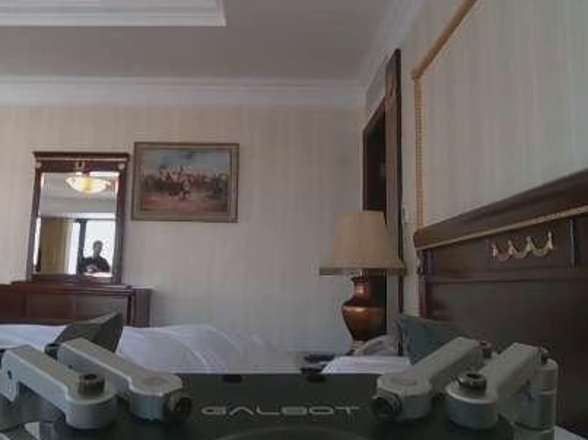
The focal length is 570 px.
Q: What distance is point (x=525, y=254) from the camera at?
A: Looks like 1.528 meters.
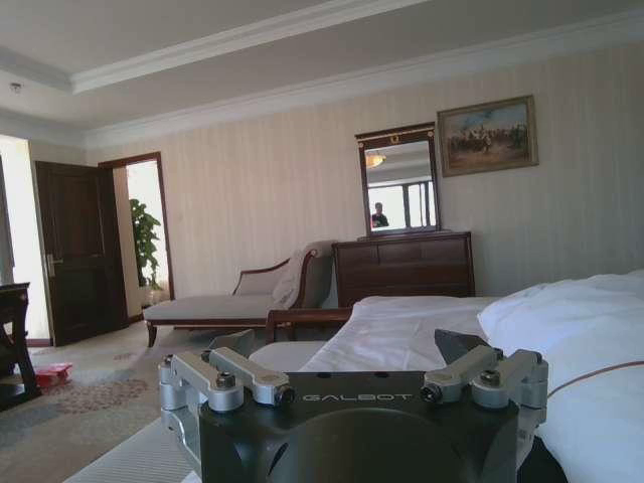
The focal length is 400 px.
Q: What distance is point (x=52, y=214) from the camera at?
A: Looks like 4.195 meters.
